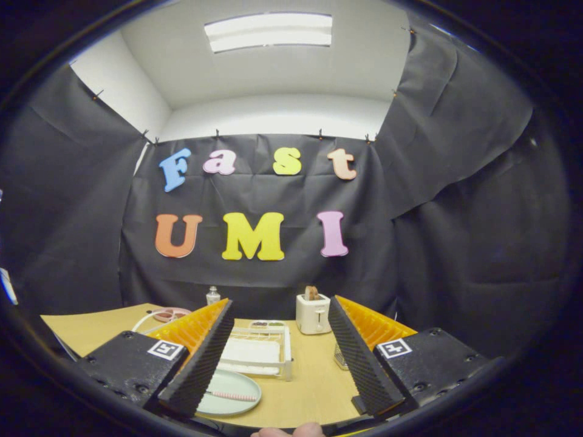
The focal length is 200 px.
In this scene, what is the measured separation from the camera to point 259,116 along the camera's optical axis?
6.111 ft

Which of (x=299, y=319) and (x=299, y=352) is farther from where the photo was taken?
(x=299, y=319)

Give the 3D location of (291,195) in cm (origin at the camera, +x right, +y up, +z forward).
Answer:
(-0.1, 16.0, 119.3)

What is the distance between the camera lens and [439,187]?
68.6 cm

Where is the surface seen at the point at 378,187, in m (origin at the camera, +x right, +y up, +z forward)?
(0.597, 0.244, 1.242)

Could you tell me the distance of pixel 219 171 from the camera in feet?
3.977

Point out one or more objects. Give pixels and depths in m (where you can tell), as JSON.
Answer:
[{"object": "white toaster", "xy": [313, 313], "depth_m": 0.625}, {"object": "pale wooden bench", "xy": [308, 388]}, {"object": "pale green plate", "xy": [231, 383]}, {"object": "white dish rack", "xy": [257, 355], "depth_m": 0.395}]

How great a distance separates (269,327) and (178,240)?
73.3 cm

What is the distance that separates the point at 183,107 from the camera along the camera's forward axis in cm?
202.6

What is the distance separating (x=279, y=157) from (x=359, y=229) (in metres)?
0.768

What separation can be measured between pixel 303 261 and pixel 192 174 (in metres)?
0.964

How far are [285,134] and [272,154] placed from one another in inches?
10.44

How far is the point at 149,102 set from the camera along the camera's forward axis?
1.478 meters

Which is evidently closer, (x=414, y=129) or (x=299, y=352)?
(x=299, y=352)

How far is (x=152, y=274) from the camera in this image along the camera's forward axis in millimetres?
872

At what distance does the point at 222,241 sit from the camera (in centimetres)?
102.2

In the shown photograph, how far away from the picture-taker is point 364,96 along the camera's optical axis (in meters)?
1.979

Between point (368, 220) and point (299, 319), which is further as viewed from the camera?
point (368, 220)
